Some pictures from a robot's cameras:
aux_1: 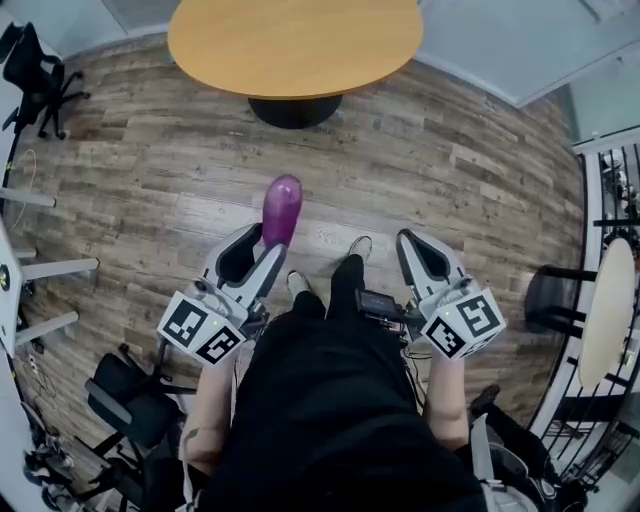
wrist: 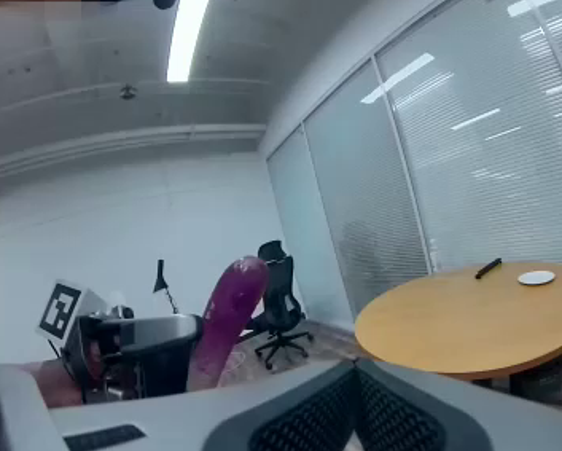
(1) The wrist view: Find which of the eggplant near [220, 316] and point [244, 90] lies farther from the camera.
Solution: Point [244, 90].
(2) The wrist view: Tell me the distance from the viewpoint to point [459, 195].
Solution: 1.19 m.
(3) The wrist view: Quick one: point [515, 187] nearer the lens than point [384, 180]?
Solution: Yes.
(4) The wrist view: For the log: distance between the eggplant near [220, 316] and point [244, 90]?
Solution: 3.80 m.
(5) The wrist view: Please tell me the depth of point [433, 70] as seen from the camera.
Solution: 1.17 m.
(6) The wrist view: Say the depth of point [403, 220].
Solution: 1.60 m.
